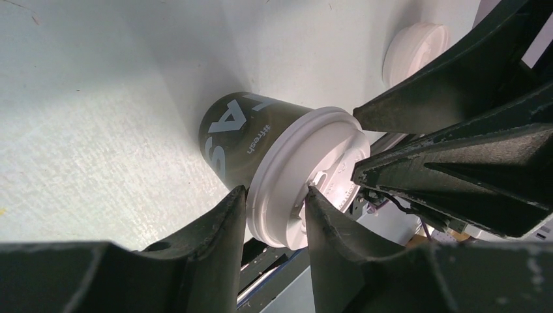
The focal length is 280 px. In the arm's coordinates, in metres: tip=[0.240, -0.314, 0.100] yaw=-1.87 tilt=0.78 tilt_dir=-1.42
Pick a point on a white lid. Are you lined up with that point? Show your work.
White lid: pixel (313, 154)
Where the gripper would land if it went straight down: (208, 142)
Gap right in the image ~ 0.013 m
Gap up in the image ~ 0.024 m, ignoring height (the point only appears below the landing spot because of the viewpoint)
Image right, in the arm's axes = (cos(yaw), sin(yaw)) = (cos(-1.87), sin(-1.87)) = (-0.295, -0.956)
Image up, in the arm's axes = (-sin(yaw), cos(yaw)) = (0.956, -0.295)
Move = gap right * image right + gap up * image up = 0.013 * (-0.295, -0.956) + 0.024 * (0.956, -0.295) = (0.019, -0.020) m
Target = tip + move = (0.240, -0.314) + (0.019, -0.020) = (0.259, -0.334) m
Distance to move = sqrt(0.019**2 + (-0.020)**2) = 0.028 m
Lined up (within 0.02 m)? 0.028 >= 0.02, so no
